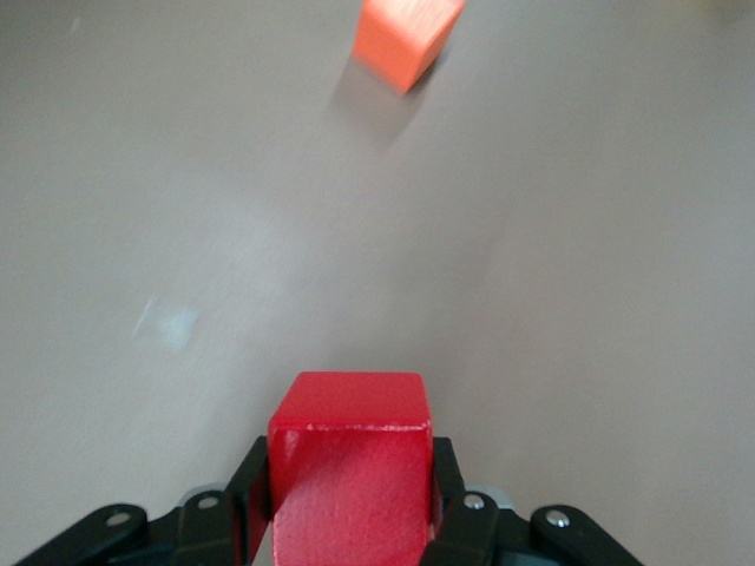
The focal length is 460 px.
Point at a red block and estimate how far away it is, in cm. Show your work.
Location: (349, 435)
Opposite edges: (270, 469), (431, 469)
Span in the image = 431 - 270 = 161 px
True span ≈ 4.7 cm
Depth = focal length × true span / span in the image = 460 × 4.7 / 161 = 13.4 cm
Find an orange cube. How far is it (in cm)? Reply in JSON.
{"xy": [402, 34], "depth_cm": 28.5}
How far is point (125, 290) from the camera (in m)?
0.267
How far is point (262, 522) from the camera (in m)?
0.136
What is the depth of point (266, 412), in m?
0.273
